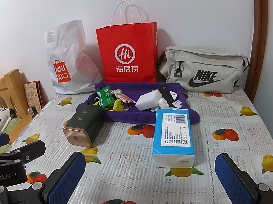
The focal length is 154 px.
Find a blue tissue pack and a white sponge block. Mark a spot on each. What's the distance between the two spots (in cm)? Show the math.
Blue tissue pack: at (173, 137), depth ~ 33.9 cm
White sponge block: at (148, 101), depth ~ 48.2 cm
Gap across the image ~ 10.6 cm
Depth gap = 48.2 - 33.9 = 14.3 cm
Distance = sqrt(gap across the image**2 + depth gap**2) = sqrt(10.6**2 + 14.3**2) = 17.8 cm
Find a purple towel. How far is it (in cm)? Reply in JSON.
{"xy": [132, 116], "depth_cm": 46.1}
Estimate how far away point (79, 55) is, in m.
0.545
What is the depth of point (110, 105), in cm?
50.1
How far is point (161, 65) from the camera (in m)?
0.639
